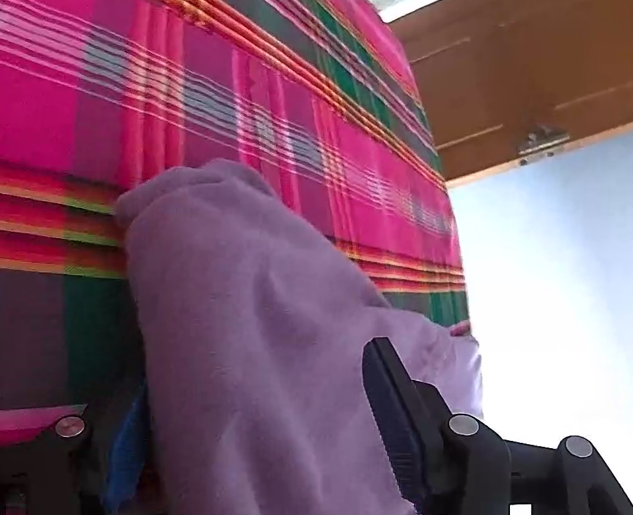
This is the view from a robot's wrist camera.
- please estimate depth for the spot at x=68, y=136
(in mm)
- around 107 millimetres
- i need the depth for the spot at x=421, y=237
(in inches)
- around 15.6 inches
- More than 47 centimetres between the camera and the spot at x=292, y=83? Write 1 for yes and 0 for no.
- 0
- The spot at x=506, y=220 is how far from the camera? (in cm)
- around 136.9 centimetres
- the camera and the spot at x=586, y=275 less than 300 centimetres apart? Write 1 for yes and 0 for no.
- 1
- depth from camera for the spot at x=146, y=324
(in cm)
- around 10.6 centimetres
